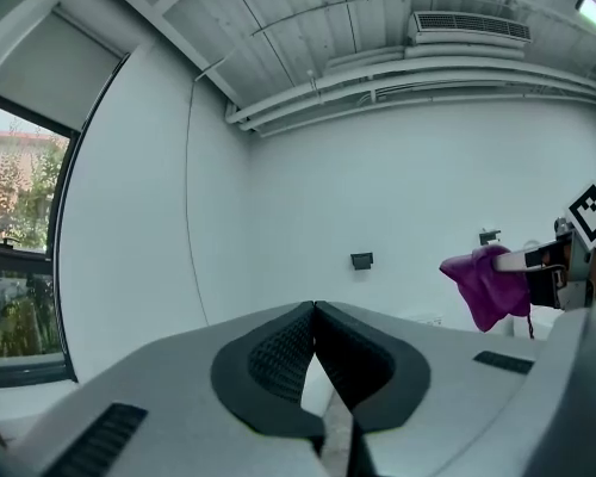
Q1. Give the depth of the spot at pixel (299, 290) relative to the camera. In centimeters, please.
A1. I'd say 173.0 cm.

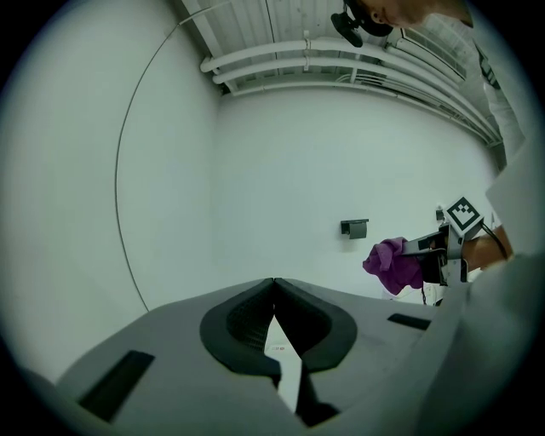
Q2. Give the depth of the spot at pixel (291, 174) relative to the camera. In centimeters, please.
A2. I'd say 99.7 cm.

